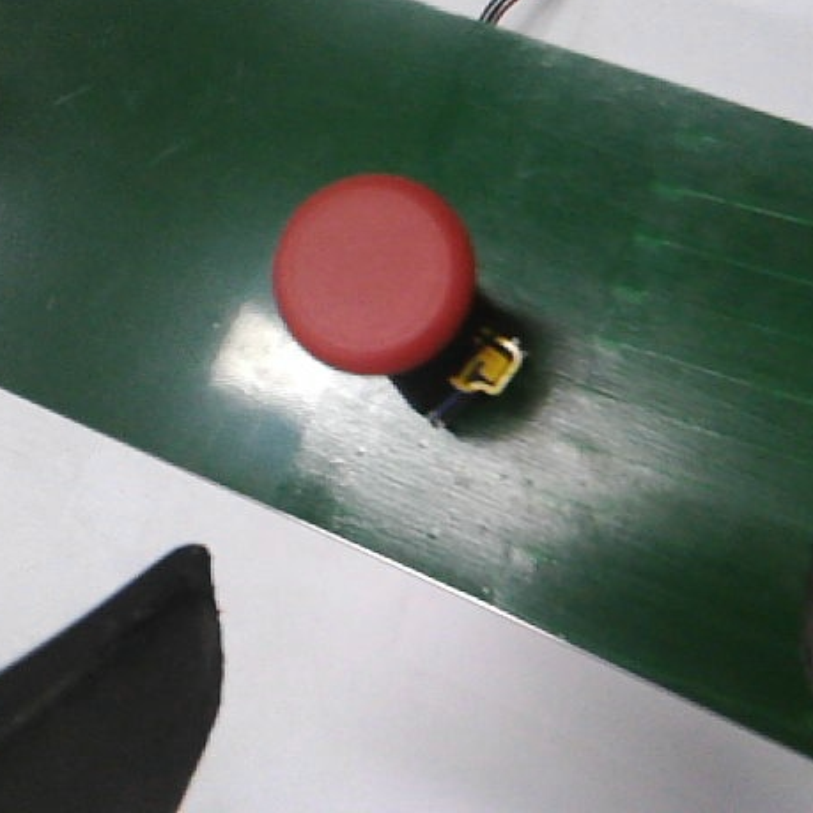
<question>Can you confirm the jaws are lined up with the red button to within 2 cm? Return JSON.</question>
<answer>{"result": false}</answer>
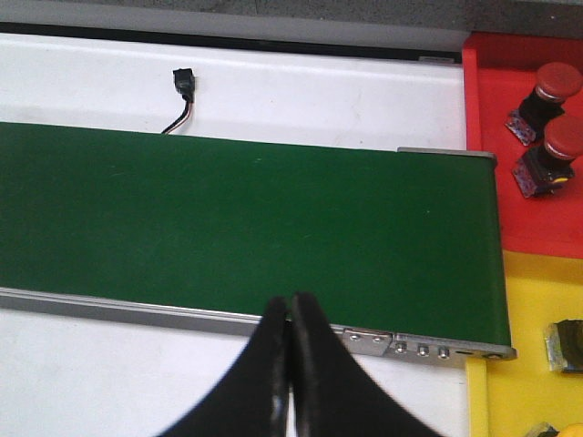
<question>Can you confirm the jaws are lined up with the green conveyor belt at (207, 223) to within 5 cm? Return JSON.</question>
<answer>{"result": false}</answer>
